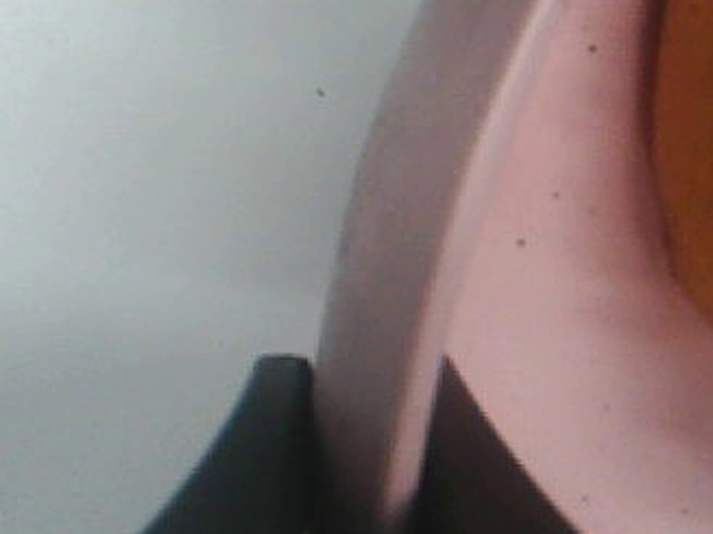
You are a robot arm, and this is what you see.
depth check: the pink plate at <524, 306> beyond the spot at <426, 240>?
yes

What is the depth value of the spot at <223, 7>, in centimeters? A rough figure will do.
around 24 centimeters

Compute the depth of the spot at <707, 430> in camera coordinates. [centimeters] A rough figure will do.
around 16 centimeters

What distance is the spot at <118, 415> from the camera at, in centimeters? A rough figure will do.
around 25 centimeters

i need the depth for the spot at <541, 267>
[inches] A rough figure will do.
around 6 inches

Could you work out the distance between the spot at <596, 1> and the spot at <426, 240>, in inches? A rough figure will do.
around 2 inches

